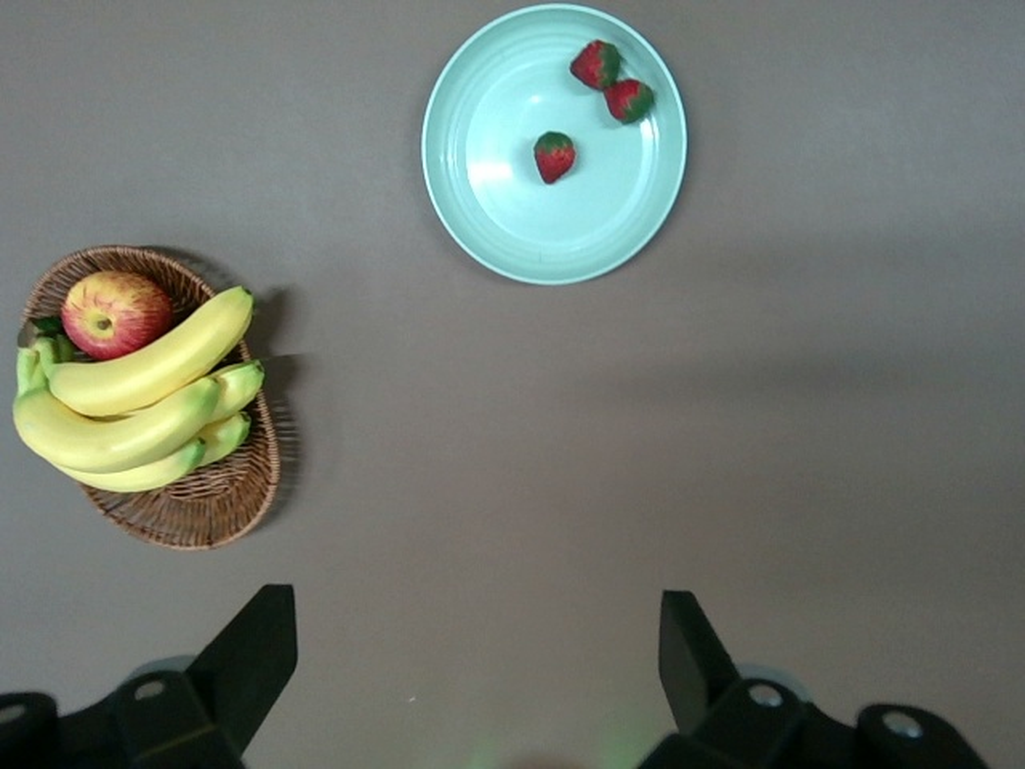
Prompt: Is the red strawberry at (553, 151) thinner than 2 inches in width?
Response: Yes

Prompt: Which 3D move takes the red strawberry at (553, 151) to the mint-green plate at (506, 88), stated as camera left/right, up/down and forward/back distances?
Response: Left: 1.4 inches, then up: 2.2 inches, then forward: 0.7 inches

